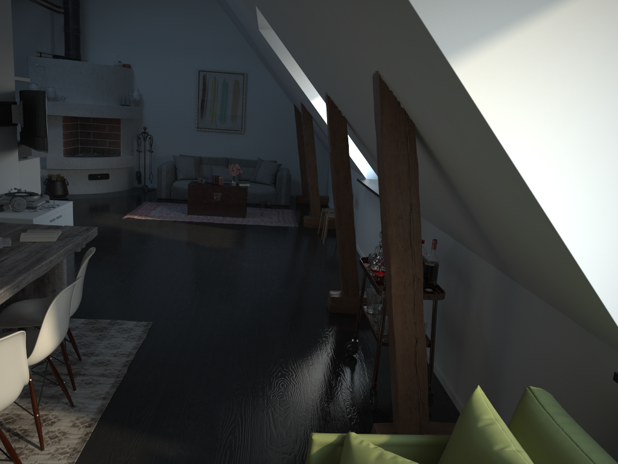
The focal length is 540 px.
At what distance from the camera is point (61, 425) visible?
2794 millimetres

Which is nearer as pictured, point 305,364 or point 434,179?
point 434,179

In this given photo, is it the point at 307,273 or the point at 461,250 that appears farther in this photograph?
the point at 307,273

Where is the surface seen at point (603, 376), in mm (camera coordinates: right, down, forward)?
(1048, 515, 1907)

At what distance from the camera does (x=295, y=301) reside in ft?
16.1

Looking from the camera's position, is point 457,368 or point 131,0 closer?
point 457,368

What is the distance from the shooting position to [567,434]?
1.58 m

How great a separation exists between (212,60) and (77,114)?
2.78 metres

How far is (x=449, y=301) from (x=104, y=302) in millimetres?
2852

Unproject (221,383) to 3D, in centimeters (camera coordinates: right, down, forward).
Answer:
(-54, 94, 334)

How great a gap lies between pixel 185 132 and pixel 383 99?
9.09 meters

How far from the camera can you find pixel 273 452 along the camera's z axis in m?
2.69

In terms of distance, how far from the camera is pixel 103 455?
8.47 feet

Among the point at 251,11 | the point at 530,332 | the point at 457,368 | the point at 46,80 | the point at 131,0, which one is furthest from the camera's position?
the point at 131,0

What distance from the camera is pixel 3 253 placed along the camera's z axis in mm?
3037

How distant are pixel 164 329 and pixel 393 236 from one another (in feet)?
7.76

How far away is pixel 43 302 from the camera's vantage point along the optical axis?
3321 millimetres

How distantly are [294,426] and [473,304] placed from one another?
123 cm

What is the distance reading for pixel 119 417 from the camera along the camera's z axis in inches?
114

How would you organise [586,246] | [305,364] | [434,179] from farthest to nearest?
[305,364] → [434,179] → [586,246]

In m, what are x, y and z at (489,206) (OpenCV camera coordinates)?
(0.70, -0.10, 2.09)

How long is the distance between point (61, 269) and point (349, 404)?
2126 millimetres

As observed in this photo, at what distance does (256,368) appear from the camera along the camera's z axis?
3571 millimetres
